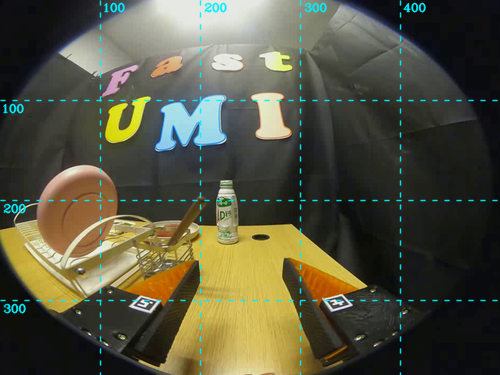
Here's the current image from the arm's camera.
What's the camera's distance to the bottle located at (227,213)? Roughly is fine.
Roughly 17 in from the viewpoint.

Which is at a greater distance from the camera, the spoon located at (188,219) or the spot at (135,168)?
My answer is the spot at (135,168).

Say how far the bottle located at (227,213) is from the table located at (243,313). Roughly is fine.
Estimated: 12 in.

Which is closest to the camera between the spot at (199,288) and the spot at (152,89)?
The spot at (199,288), I think.

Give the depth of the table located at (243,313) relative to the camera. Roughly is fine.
Depth: 6 in.

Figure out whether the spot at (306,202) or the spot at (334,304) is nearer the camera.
Should be the spot at (334,304).

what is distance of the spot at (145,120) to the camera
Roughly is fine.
It's about 29 in away.

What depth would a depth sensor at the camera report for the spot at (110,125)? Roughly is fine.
Roughly 28 in from the viewpoint.

